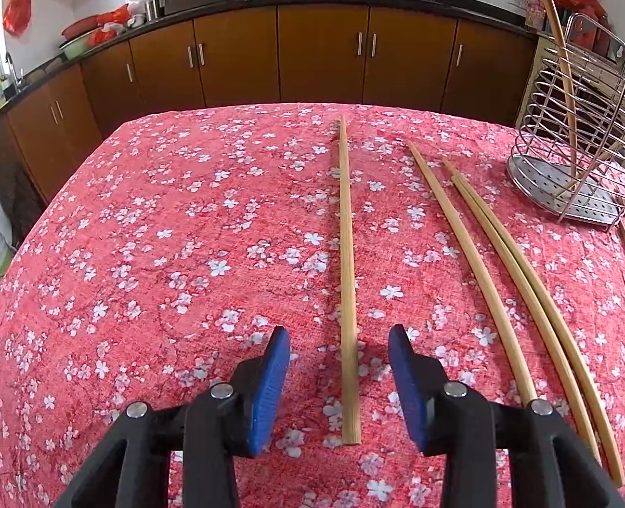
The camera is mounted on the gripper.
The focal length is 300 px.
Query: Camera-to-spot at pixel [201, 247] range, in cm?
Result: 16.6
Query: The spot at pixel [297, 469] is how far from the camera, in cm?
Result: 9.2
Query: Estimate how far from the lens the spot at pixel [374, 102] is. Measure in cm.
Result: 120.2
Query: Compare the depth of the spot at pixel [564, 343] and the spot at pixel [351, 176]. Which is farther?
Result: spot at pixel [351, 176]
